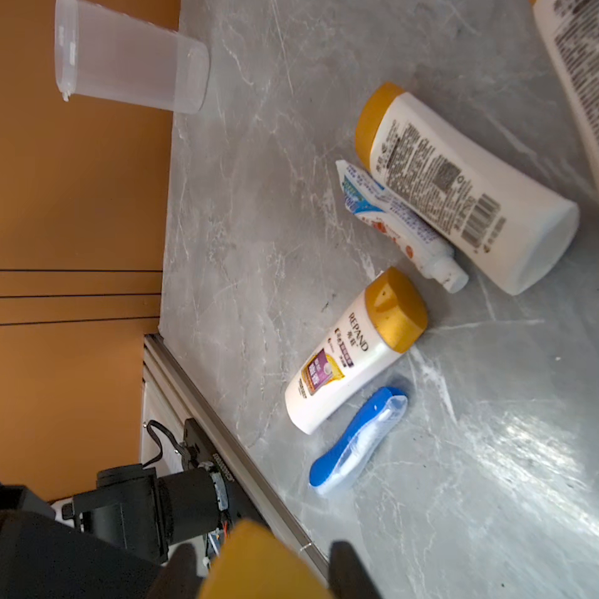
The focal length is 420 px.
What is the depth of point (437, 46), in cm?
21.1
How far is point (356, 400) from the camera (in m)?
0.275
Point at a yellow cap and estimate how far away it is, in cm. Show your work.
Location: (395, 300)
Edges: (376, 279), (415, 339)
Size in the image = sqrt((415 - 376)^2 + (339 - 279)^2) = 72 px
Physical size ≈ 3.6 cm
Depth = focal length * physical size / size in the image = 420 * 3.6 / 72 = 21.0 cm
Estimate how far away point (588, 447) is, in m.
0.164
